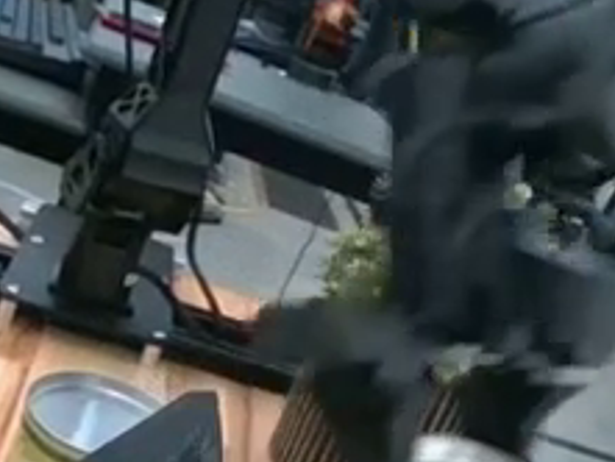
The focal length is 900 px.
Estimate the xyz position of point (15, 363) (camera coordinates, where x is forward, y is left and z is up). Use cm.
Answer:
(60.8, 19.2, -8.8)

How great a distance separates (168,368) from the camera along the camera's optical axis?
0.681 meters

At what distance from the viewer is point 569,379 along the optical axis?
35.6 cm

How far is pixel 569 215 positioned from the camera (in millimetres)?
342

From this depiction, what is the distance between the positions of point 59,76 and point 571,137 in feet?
2.797

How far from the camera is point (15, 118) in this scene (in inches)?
38.20

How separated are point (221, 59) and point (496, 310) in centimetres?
34.4

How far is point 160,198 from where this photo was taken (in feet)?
2.127

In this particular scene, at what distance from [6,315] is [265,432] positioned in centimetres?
20.3

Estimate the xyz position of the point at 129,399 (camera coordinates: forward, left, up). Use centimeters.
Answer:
(41.9, 8.1, -7.8)

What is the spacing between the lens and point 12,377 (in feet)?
1.929

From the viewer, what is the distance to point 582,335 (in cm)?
33.6

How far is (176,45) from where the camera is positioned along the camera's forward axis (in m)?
0.615

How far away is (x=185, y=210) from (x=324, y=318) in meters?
0.357

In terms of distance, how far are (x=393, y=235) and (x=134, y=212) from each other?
32.6cm

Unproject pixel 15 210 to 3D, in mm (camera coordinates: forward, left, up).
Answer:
(850, 267, 18)

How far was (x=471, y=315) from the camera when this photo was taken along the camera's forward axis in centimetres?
34.7
